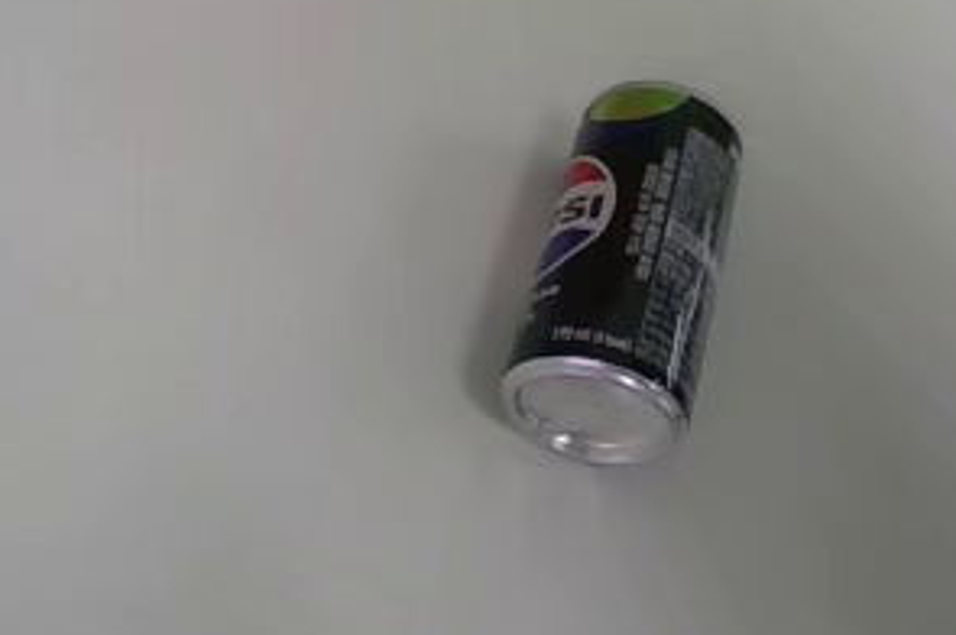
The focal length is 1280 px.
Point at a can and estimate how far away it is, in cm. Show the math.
Location: (627, 264)
Opposite edges: (578, 458), (683, 91)
Apparent size = √((683 - 578)² + (458 - 91)²) = 382 px
Actual size ≈ 11.3 cm
Distance = focal length × actual size / apparent size = 1280 × 11.3 / 382 = 37.9 cm
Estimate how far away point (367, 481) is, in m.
0.34
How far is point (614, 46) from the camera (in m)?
0.45
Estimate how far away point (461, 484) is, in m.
0.35
